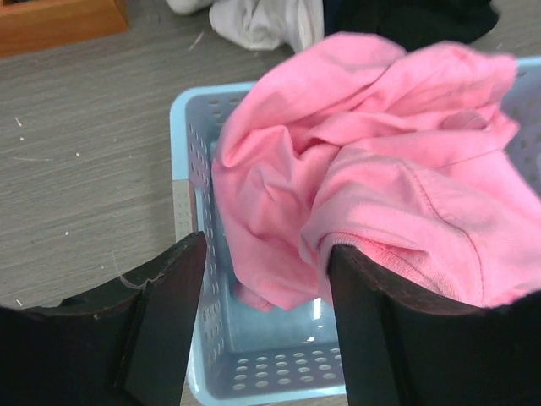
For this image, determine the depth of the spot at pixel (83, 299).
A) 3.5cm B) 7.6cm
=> B) 7.6cm
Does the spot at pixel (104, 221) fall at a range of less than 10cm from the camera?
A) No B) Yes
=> A) No
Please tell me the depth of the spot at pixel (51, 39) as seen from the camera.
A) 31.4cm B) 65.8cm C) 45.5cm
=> A) 31.4cm
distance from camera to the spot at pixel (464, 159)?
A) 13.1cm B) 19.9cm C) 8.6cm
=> B) 19.9cm
